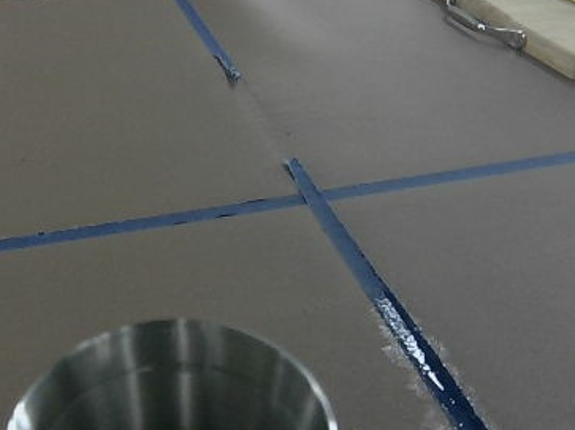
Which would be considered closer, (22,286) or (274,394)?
(274,394)

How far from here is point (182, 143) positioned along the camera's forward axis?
42.3 centimetres

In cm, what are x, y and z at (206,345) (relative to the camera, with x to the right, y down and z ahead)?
(-1.5, 2.5, 13.9)

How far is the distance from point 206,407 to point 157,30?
48.0 centimetres

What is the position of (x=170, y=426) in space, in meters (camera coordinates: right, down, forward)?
(-0.024, 0.043, 0.148)

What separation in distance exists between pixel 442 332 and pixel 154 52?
0.337 metres

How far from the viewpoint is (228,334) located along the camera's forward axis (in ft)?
0.445

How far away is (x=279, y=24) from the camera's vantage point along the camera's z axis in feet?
1.952

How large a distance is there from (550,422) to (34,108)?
13.72 inches

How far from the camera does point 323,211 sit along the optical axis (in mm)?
366

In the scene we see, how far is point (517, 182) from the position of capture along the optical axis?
1.285 feet

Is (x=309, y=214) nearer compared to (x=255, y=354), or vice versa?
(x=255, y=354)

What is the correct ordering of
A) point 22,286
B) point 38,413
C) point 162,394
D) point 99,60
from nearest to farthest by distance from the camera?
point 38,413, point 162,394, point 22,286, point 99,60

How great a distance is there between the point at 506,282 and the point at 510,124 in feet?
0.511

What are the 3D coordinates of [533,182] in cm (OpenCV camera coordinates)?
(12.5, -1.7, 39.2)

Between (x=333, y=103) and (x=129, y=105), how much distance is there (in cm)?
13.0

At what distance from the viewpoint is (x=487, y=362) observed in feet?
0.927

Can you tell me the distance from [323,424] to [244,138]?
1.039 ft

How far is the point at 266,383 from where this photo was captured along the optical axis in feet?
0.448

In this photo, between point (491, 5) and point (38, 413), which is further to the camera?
point (491, 5)

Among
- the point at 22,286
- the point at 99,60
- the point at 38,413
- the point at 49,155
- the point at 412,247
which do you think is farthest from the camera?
the point at 99,60

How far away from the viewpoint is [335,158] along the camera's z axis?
409 millimetres

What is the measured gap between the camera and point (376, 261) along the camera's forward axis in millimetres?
333
